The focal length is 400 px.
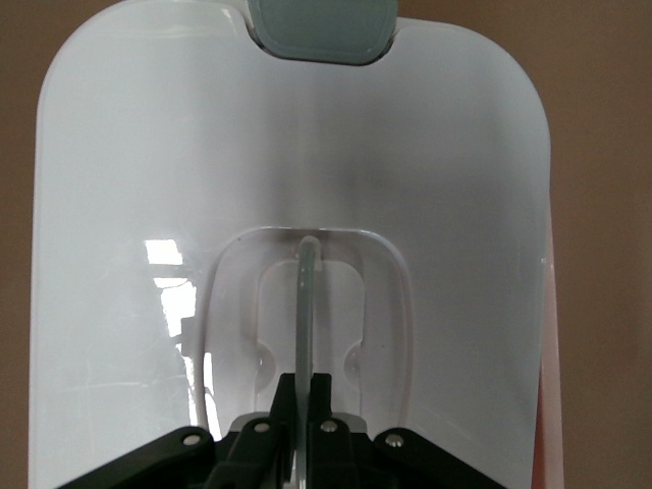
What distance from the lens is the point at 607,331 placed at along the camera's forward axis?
15.08 inches

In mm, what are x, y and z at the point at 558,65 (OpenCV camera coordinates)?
(211, -168, 359)

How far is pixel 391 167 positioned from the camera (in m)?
0.20

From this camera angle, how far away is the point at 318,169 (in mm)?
197

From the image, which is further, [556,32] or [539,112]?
[556,32]

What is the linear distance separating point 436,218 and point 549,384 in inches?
8.70

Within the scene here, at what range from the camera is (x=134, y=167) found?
187 mm

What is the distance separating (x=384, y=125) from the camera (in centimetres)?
19.9

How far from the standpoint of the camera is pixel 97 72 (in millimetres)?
182

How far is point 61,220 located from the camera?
0.592 ft

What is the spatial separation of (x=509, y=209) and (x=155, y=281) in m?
0.18

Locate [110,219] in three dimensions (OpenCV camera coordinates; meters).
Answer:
(-0.103, -0.014, 0.185)

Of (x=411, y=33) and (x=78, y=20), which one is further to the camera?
(x=78, y=20)

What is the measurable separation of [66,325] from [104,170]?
2.89 inches

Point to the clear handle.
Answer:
[306, 306]

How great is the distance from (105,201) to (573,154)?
385mm

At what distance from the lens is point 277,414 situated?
0.419ft
